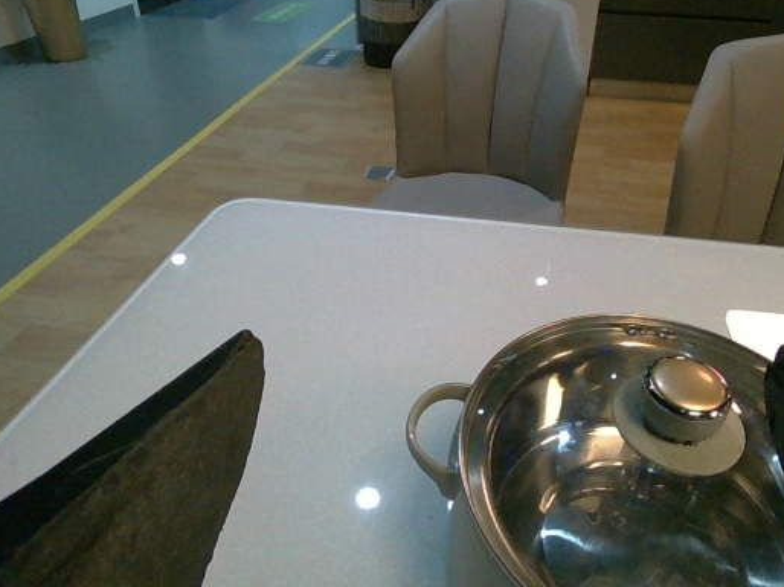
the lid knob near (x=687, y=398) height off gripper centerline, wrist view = 163 mm down
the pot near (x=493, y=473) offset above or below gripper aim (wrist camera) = 226 mm down
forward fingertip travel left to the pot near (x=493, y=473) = 155 mm
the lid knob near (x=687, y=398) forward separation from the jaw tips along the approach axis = 151 mm
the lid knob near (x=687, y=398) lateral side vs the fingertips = right
